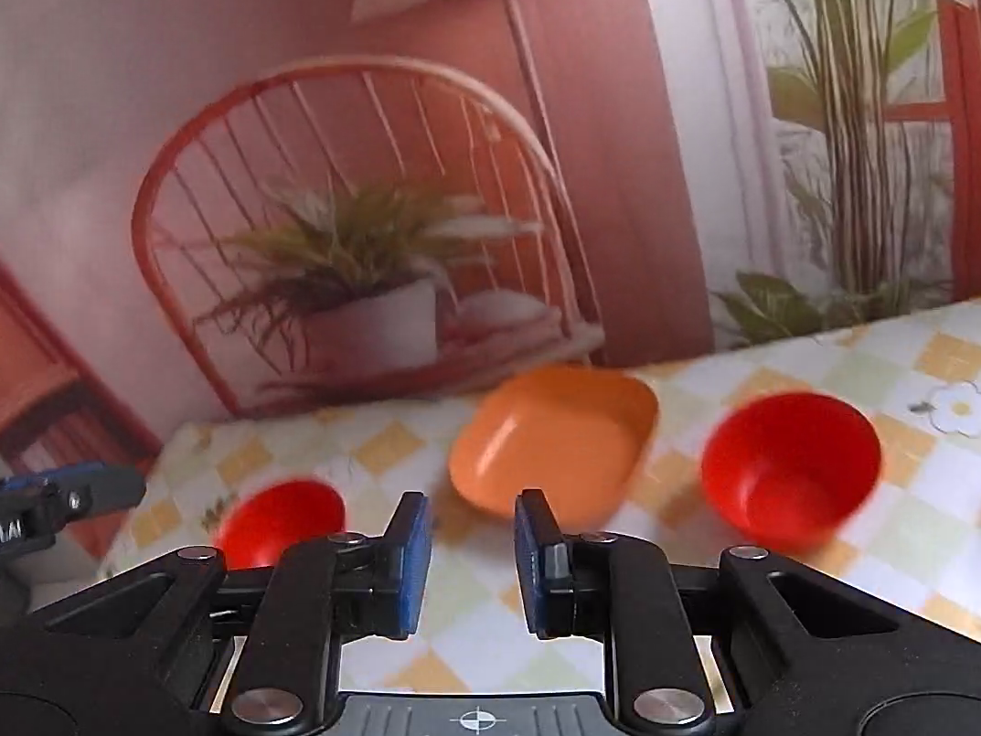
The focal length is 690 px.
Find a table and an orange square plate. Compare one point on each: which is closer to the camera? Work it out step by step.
Table: pixel (950, 531), depth ≈ 34.6 cm
Orange square plate: pixel (557, 440), depth ≈ 53.7 cm
Comparison: 34.6 < 53.7
Closer: table
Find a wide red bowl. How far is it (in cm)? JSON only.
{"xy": [790, 467], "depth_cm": 42.7}
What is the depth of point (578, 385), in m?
0.549
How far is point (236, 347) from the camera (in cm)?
70.9
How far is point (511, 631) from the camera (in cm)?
41.8
